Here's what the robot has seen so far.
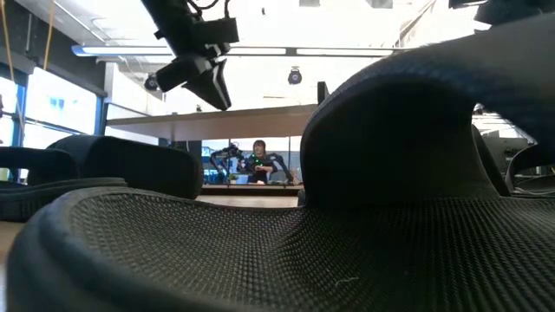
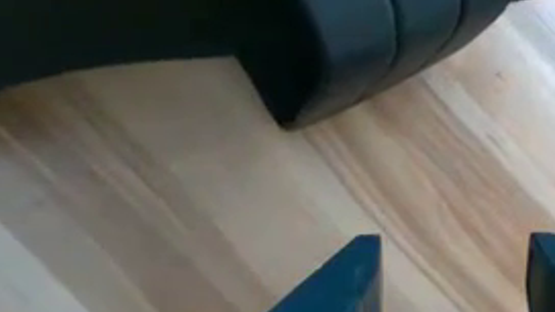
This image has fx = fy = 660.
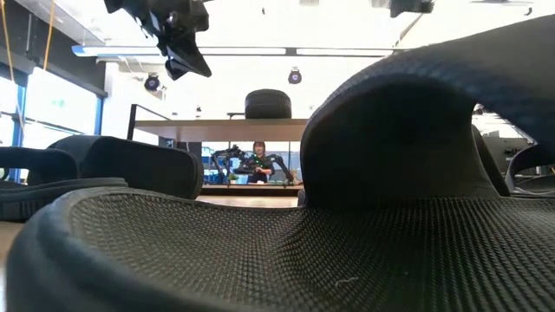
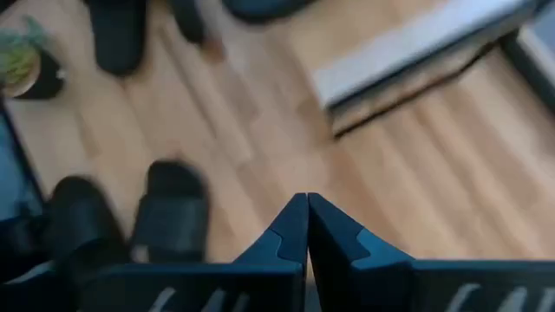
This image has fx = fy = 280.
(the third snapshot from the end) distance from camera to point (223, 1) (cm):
22.0
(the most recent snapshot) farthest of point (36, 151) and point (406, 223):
point (36, 151)
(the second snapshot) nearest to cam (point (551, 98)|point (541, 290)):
point (541, 290)
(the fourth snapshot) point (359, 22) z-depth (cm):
41.5
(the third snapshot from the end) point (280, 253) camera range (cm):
26.4
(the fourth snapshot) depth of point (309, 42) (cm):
42.6
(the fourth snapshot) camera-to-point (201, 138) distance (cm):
44.4
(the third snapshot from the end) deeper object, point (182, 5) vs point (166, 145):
point (166, 145)
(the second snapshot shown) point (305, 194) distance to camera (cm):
27.1
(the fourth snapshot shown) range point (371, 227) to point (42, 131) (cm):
58.1
